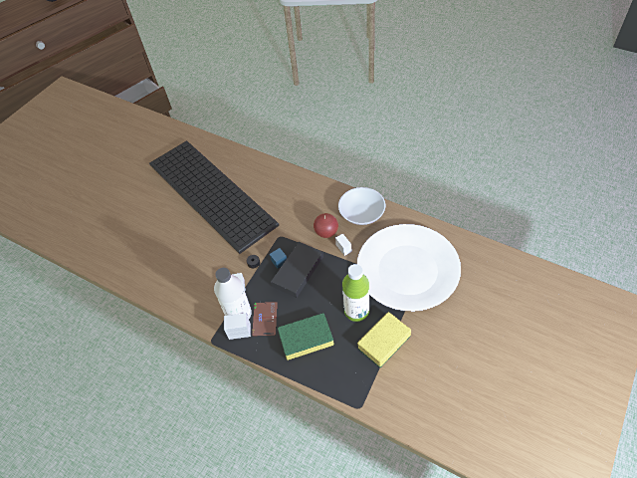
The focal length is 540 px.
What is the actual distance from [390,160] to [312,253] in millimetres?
1187

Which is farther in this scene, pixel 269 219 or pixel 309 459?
pixel 309 459

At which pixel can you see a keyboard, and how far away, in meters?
(214, 196), 1.491 meters

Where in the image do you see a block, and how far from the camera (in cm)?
(237, 326), 121.4 cm

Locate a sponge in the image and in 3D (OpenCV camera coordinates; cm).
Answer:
[384, 340], at (14.5, 22.1, 118.9)

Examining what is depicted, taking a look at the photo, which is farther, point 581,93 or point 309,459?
point 581,93

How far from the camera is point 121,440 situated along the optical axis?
1784 millimetres

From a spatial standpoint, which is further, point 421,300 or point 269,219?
point 269,219

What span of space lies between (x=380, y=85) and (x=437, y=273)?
5.433 ft

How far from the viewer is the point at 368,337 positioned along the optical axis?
119.6cm

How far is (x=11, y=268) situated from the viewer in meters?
2.222

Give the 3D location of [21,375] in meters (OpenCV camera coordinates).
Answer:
(-1.032, 0.476, 1.945)

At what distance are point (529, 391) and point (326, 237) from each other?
0.590 metres

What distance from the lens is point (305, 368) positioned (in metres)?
1.199

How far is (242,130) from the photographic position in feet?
8.529

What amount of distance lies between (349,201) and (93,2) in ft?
4.457

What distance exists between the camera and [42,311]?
2.094 meters

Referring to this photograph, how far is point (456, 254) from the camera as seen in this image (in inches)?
51.85

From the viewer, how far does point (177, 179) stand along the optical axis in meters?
1.538

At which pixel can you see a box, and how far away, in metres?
[297,269], 1.325 metres

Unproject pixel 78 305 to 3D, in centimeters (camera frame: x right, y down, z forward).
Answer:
(-90.5, 24.9, 209.8)
